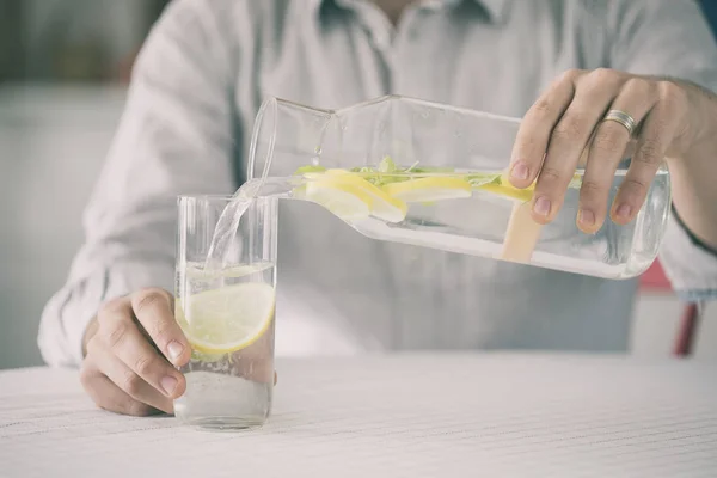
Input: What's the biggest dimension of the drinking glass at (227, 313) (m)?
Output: 0.142 m.
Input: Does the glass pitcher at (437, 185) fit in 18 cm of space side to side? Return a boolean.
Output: True
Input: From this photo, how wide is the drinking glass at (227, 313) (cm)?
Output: 5.9 cm.
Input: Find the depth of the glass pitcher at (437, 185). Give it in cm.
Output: 87.0 cm.
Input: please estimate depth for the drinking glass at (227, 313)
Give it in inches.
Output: 34.0 in.
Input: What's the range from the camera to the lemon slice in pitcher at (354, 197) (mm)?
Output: 850 mm.
